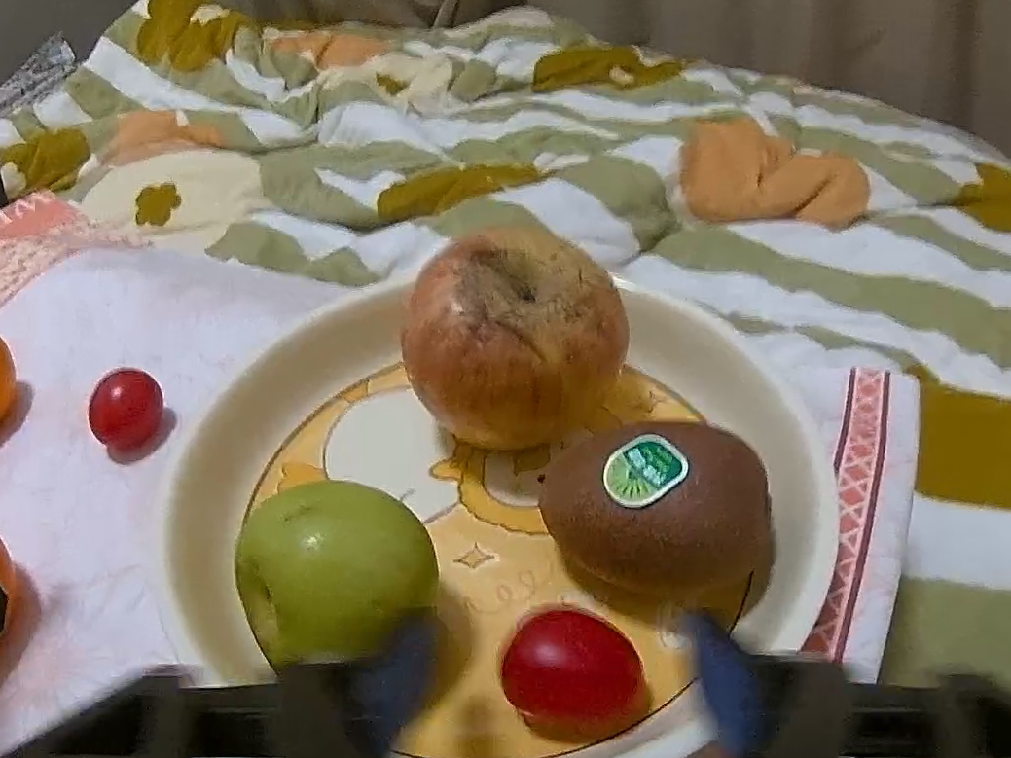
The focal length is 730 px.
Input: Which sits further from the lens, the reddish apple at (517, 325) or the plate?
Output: plate
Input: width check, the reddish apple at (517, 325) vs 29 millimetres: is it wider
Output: yes
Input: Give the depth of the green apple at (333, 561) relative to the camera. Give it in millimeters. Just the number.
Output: 160
